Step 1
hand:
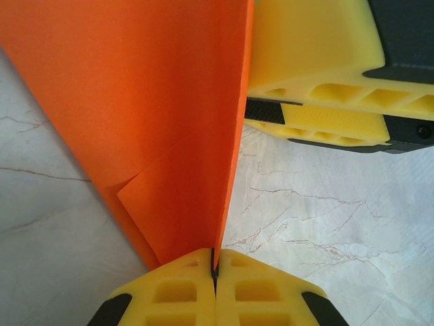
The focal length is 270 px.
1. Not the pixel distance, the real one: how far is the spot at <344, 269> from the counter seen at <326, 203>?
0.042 m
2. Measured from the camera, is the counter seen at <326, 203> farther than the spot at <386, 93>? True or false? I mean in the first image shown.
true
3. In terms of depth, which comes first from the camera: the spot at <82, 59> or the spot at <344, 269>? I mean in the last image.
the spot at <82, 59>
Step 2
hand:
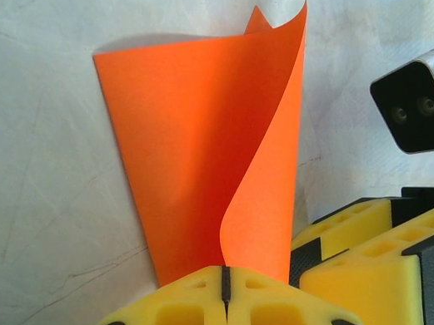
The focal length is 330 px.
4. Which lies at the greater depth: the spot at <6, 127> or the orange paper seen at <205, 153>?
the orange paper seen at <205, 153>
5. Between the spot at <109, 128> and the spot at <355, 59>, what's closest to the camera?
the spot at <109, 128>
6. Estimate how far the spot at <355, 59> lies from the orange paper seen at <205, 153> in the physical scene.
0.147 m
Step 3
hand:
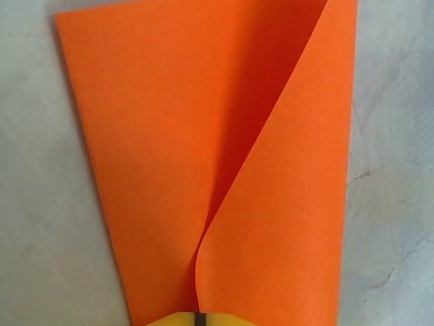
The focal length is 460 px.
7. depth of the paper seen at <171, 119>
0.081 m
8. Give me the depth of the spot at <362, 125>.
0.155 m
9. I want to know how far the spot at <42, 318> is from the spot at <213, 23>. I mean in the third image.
0.059 m
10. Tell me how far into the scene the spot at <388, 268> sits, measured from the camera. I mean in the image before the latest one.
0.097 m
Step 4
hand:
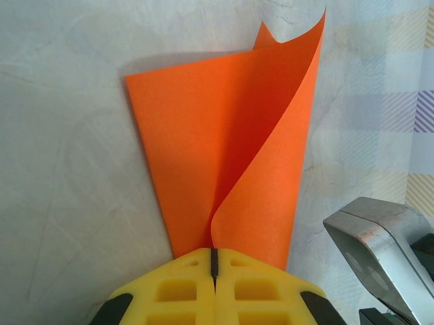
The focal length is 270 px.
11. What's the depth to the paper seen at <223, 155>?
0.089 m
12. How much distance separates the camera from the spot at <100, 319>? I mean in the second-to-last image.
0.079 m
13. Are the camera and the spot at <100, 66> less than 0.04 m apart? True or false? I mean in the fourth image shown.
false
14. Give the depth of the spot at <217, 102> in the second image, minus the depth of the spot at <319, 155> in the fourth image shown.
-0.065 m
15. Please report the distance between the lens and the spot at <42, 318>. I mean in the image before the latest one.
0.070 m
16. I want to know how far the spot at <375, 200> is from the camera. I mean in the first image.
0.185 m
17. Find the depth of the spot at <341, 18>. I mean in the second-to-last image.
0.103 m
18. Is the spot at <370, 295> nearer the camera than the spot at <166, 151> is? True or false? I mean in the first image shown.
false
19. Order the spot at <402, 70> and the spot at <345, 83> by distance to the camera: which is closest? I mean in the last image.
the spot at <345, 83>
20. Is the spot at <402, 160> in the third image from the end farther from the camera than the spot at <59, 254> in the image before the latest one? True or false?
true
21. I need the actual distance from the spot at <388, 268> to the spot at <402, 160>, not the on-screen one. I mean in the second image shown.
0.244 m
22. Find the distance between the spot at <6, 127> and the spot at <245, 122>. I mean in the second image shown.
0.062 m
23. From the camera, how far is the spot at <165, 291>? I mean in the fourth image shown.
0.070 m
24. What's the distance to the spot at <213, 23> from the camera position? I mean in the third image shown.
0.086 m
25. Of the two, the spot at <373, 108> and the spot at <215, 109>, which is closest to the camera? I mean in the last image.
the spot at <215, 109>
